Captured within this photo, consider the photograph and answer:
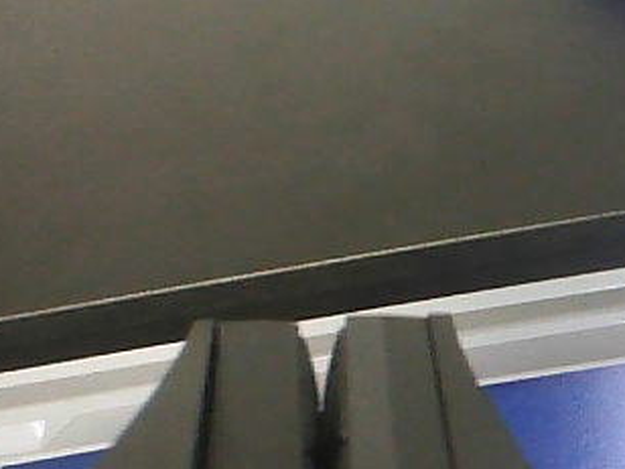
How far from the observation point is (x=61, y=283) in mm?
317

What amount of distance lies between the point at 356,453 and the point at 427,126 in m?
0.257

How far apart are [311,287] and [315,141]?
0.062 meters

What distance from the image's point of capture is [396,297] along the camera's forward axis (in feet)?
1.014

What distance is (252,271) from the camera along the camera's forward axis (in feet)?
0.998

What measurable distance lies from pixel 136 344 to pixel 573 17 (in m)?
0.199

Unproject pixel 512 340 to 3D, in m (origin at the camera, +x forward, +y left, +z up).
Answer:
(0.368, -0.073, -0.038)

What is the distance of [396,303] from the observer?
12.24 inches

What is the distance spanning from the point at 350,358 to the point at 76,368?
23.8 cm

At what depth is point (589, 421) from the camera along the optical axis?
404 millimetres

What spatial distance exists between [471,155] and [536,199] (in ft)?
0.099

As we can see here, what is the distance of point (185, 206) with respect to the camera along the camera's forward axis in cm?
33.2

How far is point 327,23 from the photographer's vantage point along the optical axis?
15.63 inches

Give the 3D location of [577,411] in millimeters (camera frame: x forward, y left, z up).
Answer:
(399, -105, -69)

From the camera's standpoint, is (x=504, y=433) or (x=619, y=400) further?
(x=619, y=400)

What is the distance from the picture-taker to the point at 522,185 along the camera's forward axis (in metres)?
0.308

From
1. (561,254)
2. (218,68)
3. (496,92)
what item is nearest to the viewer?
(561,254)

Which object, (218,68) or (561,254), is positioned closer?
(561,254)

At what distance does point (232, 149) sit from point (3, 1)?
18.7 cm

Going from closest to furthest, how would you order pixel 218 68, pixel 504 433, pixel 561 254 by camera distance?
pixel 504 433 < pixel 561 254 < pixel 218 68

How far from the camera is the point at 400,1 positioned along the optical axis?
39.9 centimetres

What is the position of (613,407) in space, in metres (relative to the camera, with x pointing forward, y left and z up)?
(0.398, -0.119, -0.067)

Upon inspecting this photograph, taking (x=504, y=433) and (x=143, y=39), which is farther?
(x=143, y=39)
